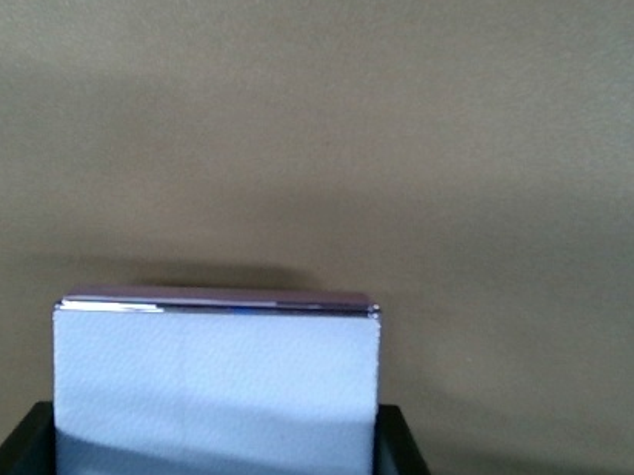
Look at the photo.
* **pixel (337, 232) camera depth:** 16.6 centimetres
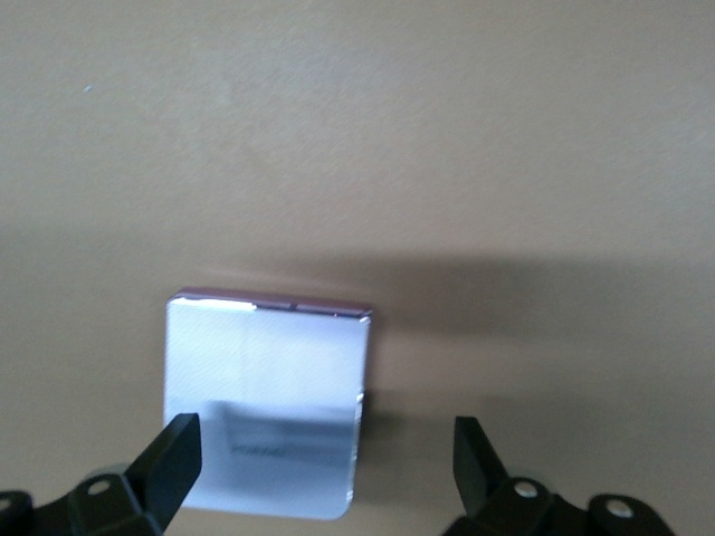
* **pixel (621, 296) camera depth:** 16.5 centimetres
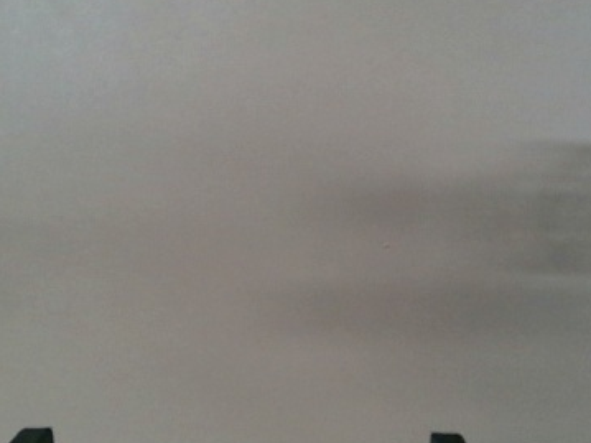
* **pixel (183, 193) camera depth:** 48.6 centimetres
